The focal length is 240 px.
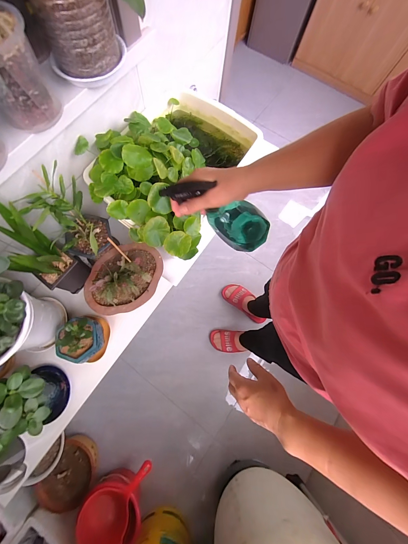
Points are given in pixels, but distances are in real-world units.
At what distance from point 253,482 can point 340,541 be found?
0.250 m

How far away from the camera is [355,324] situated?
0.206 meters

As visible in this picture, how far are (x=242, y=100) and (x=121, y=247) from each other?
1.554 meters

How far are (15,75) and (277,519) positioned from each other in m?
1.123

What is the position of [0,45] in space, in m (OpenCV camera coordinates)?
(-0.319, -0.354, 0.327)

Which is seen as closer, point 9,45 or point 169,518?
point 9,45

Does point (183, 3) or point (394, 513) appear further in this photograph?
point (183, 3)

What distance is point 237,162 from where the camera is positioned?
33.94 inches

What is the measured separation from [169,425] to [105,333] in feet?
2.061

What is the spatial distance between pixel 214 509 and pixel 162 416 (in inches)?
16.10

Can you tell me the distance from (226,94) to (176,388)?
1.827 metres

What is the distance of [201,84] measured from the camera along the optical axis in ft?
3.495

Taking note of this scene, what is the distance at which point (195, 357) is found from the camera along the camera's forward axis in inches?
47.50

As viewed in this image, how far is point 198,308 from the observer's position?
127.6cm

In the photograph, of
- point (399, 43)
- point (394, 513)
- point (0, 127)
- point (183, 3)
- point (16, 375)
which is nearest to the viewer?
point (394, 513)

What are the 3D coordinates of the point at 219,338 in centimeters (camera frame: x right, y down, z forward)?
(6.3, 31.5, 120.1)

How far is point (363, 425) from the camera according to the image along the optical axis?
0.210m

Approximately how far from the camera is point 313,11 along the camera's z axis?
1608 mm

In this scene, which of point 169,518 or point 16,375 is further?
point 169,518

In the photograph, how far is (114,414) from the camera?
1.116 metres

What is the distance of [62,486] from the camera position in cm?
93.2

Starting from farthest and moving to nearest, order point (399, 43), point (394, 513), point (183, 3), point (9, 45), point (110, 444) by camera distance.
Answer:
point (399, 43)
point (110, 444)
point (183, 3)
point (9, 45)
point (394, 513)

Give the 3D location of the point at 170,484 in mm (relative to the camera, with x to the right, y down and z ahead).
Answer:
(-163, 949, 1144)
